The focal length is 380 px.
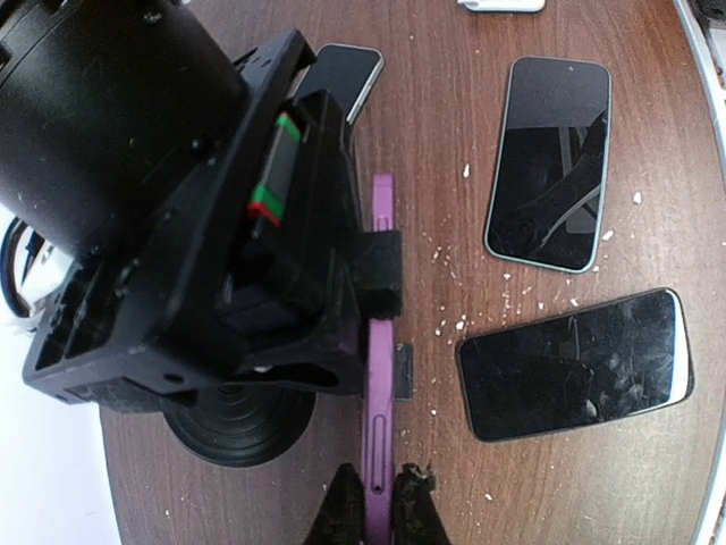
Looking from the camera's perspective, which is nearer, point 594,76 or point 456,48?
point 594,76

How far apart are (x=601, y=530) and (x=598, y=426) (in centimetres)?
7.8

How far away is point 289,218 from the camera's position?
0.061 meters

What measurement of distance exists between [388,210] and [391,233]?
2.1cm

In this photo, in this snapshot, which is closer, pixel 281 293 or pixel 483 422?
pixel 281 293

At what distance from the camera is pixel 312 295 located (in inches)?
2.42

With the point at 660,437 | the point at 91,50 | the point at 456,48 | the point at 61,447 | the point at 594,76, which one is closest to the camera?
the point at 91,50

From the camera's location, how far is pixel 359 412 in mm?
271

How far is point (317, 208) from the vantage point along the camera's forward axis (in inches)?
2.76

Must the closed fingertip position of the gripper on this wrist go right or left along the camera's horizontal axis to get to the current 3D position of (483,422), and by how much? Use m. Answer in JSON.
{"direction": "right", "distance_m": 0.069}

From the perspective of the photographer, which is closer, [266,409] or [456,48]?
[266,409]

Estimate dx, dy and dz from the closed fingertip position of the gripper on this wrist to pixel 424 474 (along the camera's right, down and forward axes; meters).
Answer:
(0.035, 0.081, 0.152)

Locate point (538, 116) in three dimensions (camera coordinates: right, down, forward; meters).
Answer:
(0.110, -0.111, 0.221)

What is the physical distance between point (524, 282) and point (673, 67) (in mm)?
197

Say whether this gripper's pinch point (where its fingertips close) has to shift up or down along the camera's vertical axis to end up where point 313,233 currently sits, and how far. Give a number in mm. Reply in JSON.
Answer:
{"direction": "up", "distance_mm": 62}

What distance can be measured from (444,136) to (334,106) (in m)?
0.182

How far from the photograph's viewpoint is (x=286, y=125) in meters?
0.071

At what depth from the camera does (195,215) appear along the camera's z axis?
0.157 feet

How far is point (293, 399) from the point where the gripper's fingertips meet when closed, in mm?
155

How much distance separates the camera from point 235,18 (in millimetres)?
380

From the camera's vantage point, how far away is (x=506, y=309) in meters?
0.231

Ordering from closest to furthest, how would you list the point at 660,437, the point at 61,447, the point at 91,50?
the point at 91,50 < the point at 660,437 < the point at 61,447

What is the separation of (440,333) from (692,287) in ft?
0.559

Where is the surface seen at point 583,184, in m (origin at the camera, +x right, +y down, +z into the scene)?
(0.131, -0.062, 0.208)

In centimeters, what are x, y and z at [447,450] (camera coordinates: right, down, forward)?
(5.1, 11.3, 24.0)

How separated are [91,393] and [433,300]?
220 millimetres

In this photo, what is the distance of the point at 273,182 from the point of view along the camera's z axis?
0.197ft
